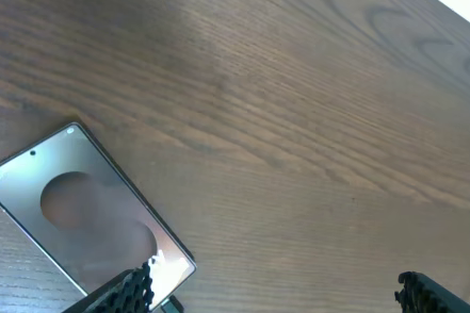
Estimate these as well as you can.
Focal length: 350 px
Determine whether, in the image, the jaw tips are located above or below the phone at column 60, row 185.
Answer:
Below.
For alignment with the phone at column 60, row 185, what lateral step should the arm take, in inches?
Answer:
Left 6.9 inches.
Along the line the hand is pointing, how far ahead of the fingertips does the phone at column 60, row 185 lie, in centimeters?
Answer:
Roughly 16.3 centimeters.
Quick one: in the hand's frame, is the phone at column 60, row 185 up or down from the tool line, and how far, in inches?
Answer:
Down 2.3 inches.
